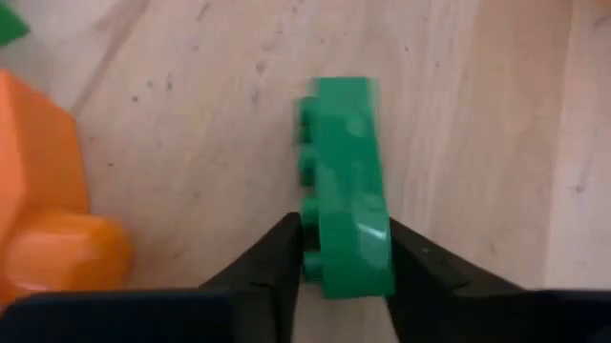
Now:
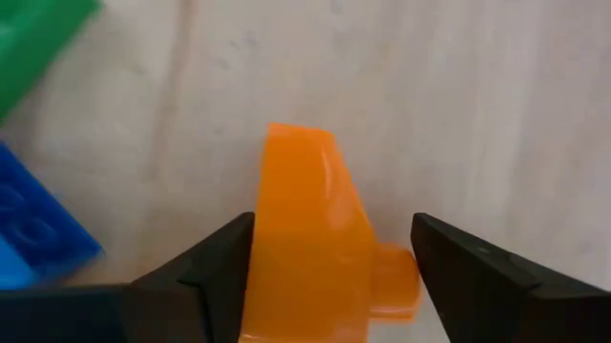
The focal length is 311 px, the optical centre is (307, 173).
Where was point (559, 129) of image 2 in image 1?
[463, 206]
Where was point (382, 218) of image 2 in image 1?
hidden
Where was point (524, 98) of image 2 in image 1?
[427, 171]
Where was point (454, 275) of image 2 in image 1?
on the gripper
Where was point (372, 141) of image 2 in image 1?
[264, 194]
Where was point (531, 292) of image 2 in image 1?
on the gripper
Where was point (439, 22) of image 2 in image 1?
hidden
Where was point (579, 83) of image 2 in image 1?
[480, 164]
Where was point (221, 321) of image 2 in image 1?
on the gripper
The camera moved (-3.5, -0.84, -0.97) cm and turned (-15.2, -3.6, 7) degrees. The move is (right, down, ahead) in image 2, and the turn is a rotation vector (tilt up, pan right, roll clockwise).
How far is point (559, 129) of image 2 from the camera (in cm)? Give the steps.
Same point in image 1: (463, 206)
Lens distortion: small
With the camera's turn undone = (463, 206) rotated by (15.2, 3.6, -7) degrees = (489, 101)
Shift in x = 489 − 559 = -70 px
Pixels from centre = 489 − 307 = 182 px
Depth = (focal length × move right − pixels from centre × move ahead) ÷ shift = (311 × (-3.5) − 182 × (-0.97)) ÷ (-70) = (-1088.5 − (-176.54)) ÷ (-70) = -911.96 ÷ (-70) = 13.0 cm
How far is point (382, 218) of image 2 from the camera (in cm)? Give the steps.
Same point in image 1: hidden, so can't triangulate
Estimated depth ≈ 12.1 cm
